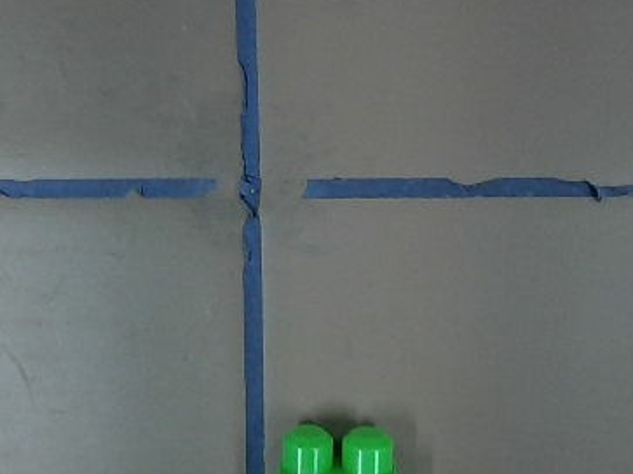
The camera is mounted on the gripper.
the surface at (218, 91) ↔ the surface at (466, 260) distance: 153 millimeters
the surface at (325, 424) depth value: 439 millimeters
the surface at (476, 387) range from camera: 433 millimeters
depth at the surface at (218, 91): 408 millimeters
